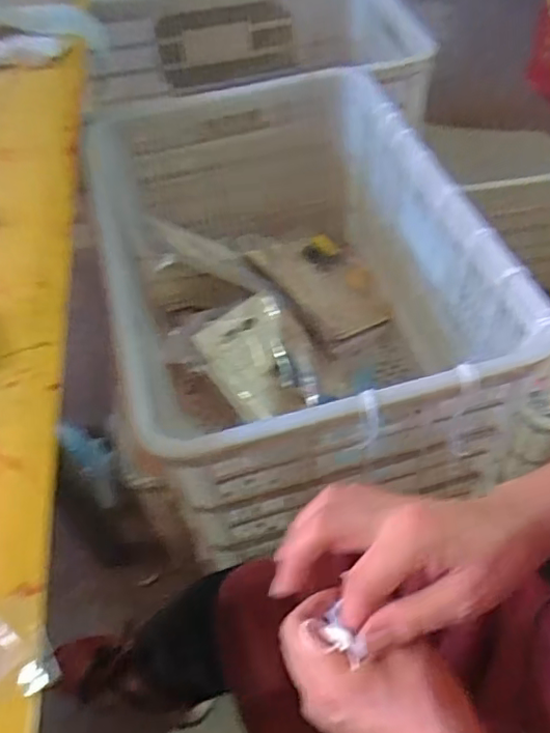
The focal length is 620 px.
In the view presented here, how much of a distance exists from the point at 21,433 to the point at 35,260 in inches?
8.09

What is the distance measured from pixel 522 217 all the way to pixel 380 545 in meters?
1.176

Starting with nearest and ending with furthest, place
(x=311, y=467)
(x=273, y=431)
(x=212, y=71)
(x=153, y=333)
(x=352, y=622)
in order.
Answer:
(x=352, y=622) → (x=273, y=431) → (x=311, y=467) → (x=153, y=333) → (x=212, y=71)

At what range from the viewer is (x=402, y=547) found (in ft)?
1.107

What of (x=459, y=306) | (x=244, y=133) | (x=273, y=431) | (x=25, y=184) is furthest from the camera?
(x=244, y=133)

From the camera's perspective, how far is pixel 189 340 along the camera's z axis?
3.023ft

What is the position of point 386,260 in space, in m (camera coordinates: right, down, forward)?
(0.185, -0.170, 1.035)

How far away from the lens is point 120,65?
1.308 meters

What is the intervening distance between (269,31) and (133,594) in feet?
3.695

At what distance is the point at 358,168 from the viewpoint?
3.290ft

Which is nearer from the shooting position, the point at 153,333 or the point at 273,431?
the point at 273,431

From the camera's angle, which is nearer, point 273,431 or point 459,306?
point 273,431

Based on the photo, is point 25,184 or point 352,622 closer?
point 352,622

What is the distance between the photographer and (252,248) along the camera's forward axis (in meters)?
1.052

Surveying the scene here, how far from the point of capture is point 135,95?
1364 mm

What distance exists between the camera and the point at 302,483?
0.641 metres

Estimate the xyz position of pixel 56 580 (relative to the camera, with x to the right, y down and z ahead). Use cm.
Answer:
(-38.2, 37.8, 108.9)

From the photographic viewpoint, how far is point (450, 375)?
561mm

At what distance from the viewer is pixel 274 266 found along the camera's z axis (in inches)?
40.30

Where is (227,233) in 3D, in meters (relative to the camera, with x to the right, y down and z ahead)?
(-0.081, -0.231, 1.145)

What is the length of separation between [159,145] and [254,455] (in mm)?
603

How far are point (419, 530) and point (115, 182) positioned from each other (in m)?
0.812

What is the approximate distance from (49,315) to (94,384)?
44.50 inches
